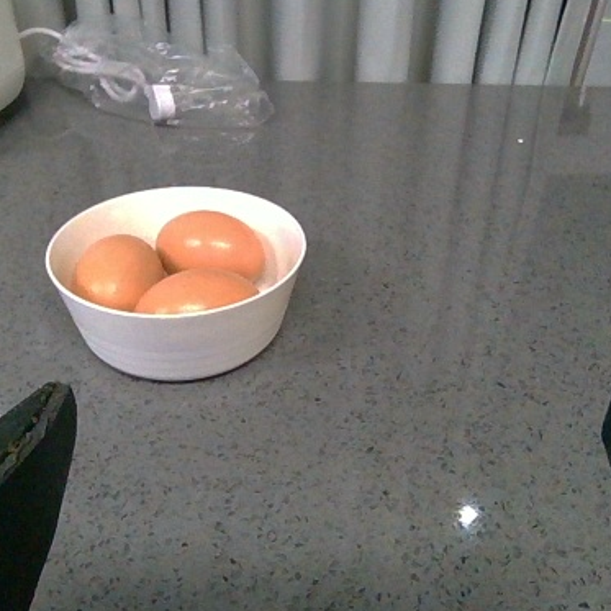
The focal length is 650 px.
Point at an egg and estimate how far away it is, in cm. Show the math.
Location: (213, 244)
Opposite edges: (158, 237), (265, 250)
Apparent size = √((265 - 158)² + (250 - 237)²) = 108 px
Actual size ≈ 5.6 cm
Distance from the camera = focal length × actual size / apparent size = 650 × 5.6 / 108 = 33.7 cm
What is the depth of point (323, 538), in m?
0.225
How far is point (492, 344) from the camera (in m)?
0.318
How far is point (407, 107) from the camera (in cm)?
63.9
